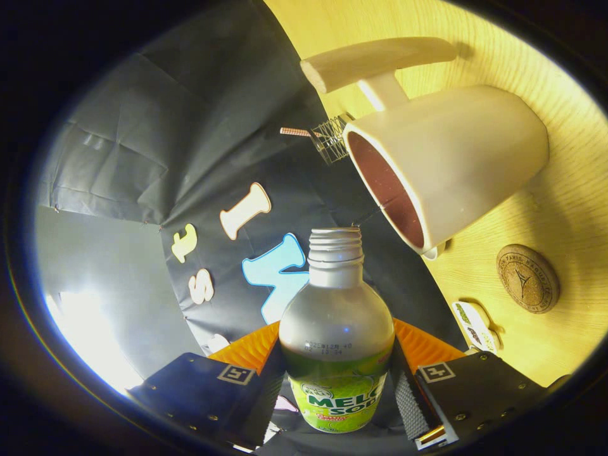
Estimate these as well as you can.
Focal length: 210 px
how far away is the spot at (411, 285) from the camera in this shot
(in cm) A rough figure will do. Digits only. 52
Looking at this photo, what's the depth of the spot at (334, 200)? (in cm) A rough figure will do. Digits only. 68
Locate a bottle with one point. (337, 342)
